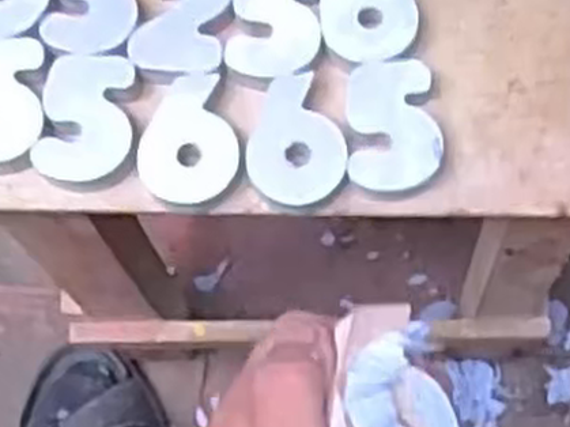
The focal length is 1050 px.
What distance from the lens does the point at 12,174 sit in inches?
19.57

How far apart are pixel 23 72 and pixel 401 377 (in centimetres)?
27.0

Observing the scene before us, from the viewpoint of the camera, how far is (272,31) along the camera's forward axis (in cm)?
50.8

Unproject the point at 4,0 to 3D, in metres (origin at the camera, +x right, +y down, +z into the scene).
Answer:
(-0.131, -0.099, 0.519)

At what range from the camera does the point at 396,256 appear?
2.809ft

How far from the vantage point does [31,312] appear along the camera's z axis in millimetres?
865

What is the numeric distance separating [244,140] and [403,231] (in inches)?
15.42

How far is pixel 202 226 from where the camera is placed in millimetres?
880

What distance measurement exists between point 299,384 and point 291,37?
24.1 centimetres

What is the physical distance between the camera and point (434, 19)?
0.520 meters

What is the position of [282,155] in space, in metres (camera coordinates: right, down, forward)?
(0.000, -0.026, 0.486)

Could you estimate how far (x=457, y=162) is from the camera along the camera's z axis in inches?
19.38

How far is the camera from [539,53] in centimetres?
50.8

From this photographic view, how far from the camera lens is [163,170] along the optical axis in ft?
1.596

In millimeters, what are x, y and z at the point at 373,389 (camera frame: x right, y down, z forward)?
(27, 53, 313)
